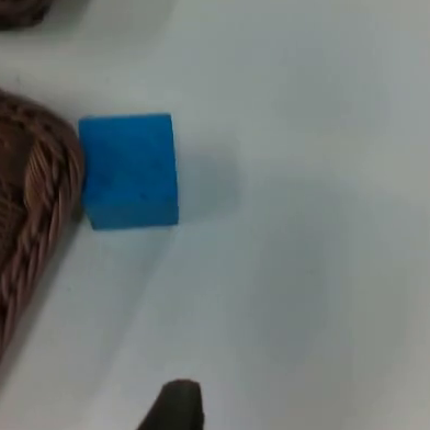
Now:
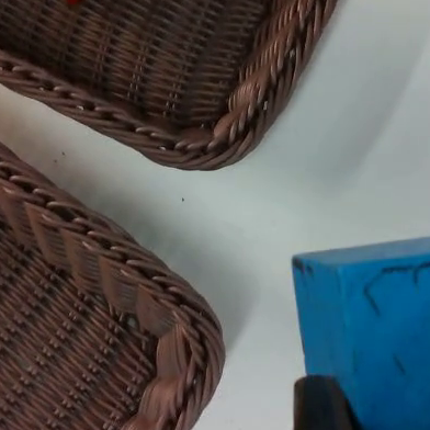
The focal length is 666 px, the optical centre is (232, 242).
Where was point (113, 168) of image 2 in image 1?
out of view
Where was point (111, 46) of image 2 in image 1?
out of view
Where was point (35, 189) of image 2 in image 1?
out of view
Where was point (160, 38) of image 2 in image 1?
out of view
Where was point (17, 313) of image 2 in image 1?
out of view
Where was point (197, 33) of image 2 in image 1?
out of view
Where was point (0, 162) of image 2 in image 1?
out of view
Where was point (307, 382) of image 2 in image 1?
on the gripper
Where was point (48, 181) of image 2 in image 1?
out of view
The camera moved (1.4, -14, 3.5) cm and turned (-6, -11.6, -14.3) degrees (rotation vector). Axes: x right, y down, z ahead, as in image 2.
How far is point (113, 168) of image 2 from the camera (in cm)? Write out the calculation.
In image 1: out of view, so can't triangulate
Depth ~ 38.4 cm
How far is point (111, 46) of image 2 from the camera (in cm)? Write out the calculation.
In image 1: out of view, so can't triangulate
Depth ~ 37.9 cm
